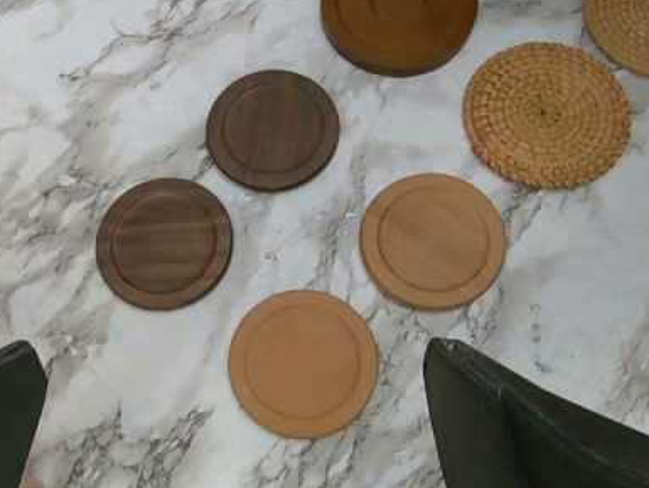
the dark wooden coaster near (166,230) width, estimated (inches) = 3.5
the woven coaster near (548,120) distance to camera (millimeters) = 432
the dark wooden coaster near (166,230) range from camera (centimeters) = 43.1
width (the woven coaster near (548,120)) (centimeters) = 10.6
